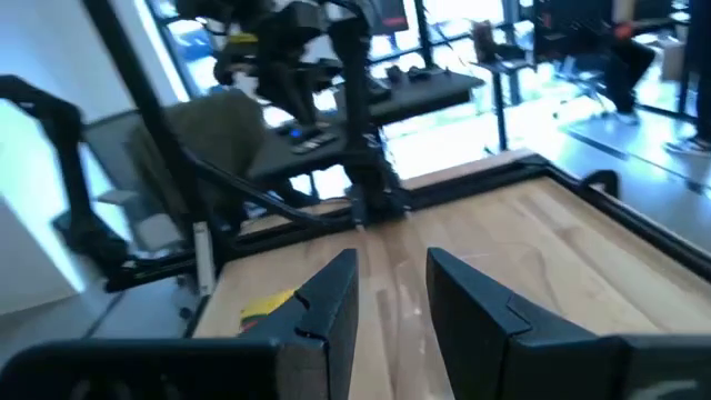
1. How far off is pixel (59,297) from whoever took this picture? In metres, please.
Estimated at 2.820 metres.
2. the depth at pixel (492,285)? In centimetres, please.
Roughly 8.0 centimetres.
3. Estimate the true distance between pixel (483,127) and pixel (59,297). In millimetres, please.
It comes to 3814 millimetres.
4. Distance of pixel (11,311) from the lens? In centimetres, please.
Roughly 281.1 centimetres from the viewpoint.
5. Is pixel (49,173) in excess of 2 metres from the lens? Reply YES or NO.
YES.
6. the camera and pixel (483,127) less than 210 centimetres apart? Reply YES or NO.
NO.
